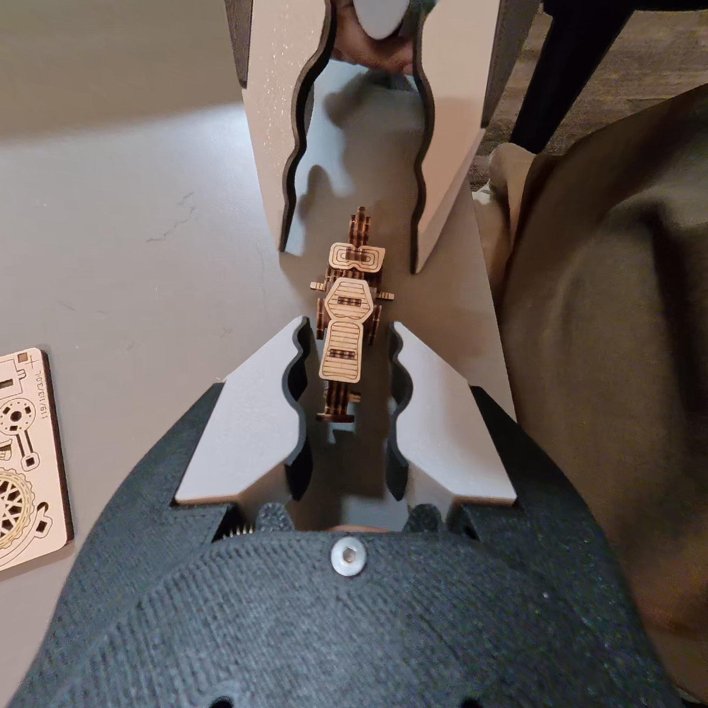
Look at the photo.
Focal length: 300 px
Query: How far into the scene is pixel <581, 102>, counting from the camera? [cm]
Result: Looks like 109.4 cm.
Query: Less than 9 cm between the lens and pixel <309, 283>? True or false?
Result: false
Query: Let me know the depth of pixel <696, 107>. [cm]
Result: It's about 16.0 cm away.
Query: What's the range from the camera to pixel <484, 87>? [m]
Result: Maybe 0.110 m.
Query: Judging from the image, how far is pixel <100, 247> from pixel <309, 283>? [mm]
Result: approx 111 mm
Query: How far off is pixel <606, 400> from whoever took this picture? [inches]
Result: Its depth is about 5.5 in.
